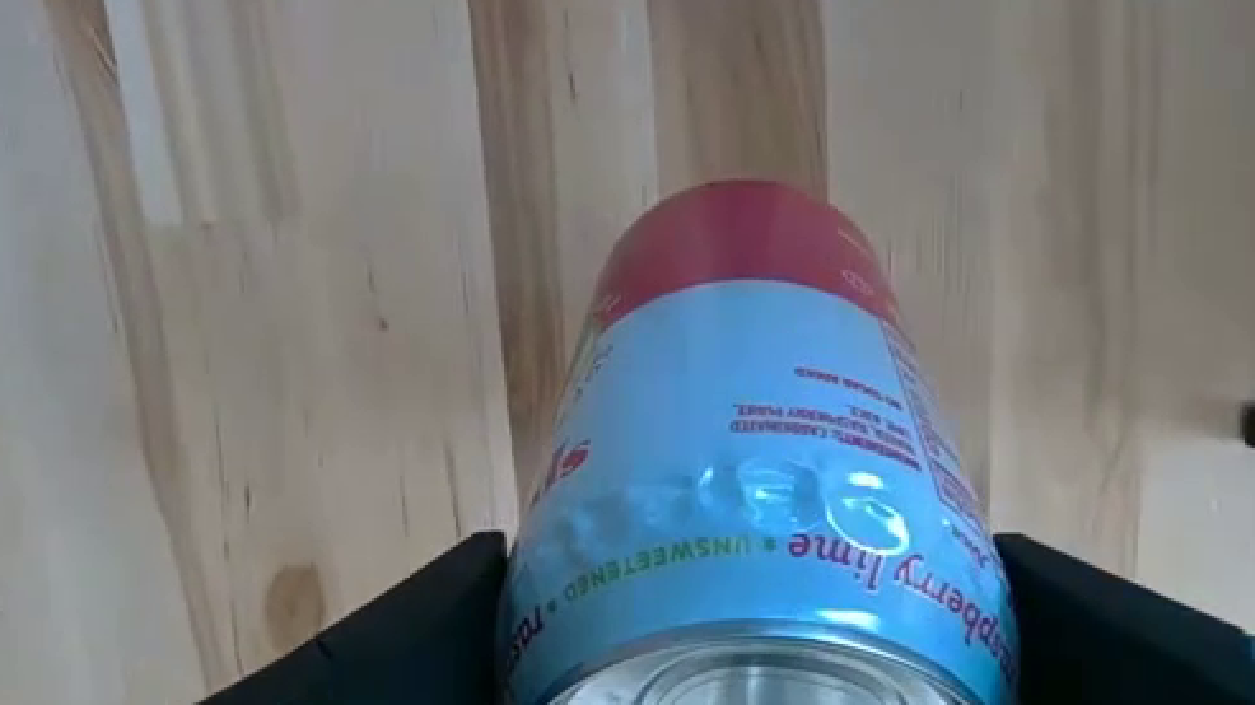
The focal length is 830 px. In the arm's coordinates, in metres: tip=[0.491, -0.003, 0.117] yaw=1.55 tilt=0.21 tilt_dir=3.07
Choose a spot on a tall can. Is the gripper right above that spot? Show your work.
Tall can: at (762, 640)
Spot straight below the gripper: (770, 567)
Error right in the image: about -0.004 m
Error up in the image: about 0.004 m
Image right, in the arm's axes = (cos(yaw), sin(yaw)) = (cos(1.55), sin(1.55)) = (0.021, 1.000)
Image up, in the arm's axes = (-sin(yaw), cos(yaw)) = (-1.000, 0.021)
Move = error right * image right + error up * image up = -0.004 * (0.021, 1.000) + 0.004 * (-1.000, 0.021) = (-0.004, -0.004) m
New position = tip + move = (0.491, -0.003) + (-0.004, -0.004) = (0.487, -0.007) m
Length of the move = sqrt((-0.004)^2 + (-0.004)^2) = 0.006 m
Lined up (within 0.02 m)? 0.006 < 0.02, so yes
